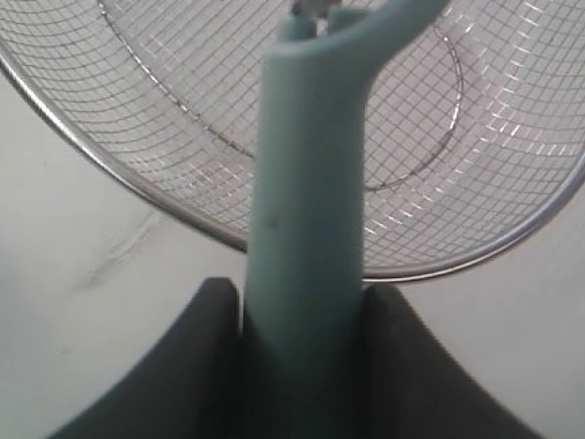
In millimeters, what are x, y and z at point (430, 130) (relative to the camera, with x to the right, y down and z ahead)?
(63, -41, 300)

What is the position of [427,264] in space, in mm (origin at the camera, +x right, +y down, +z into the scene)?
(46, 15, 230)

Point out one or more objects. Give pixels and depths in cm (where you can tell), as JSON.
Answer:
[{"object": "basket", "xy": [47, 122]}, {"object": "peeler handle", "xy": [303, 270], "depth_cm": 10.3}]

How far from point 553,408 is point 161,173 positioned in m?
0.192

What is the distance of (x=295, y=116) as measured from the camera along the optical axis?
4.05 inches

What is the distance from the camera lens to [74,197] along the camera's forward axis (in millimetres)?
301

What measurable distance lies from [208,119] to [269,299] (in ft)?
0.686

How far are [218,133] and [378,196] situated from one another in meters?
0.078

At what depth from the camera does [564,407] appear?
28.2cm

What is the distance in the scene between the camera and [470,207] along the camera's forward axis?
0.922 ft

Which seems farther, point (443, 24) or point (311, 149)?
point (443, 24)

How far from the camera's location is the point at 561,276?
29.0 cm

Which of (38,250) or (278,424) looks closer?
(278,424)

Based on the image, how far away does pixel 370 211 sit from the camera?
29.7 cm

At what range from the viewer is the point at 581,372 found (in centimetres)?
28.4

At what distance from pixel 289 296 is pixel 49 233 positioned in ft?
0.730

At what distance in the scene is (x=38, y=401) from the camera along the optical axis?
0.287 m

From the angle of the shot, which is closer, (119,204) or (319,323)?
(319,323)
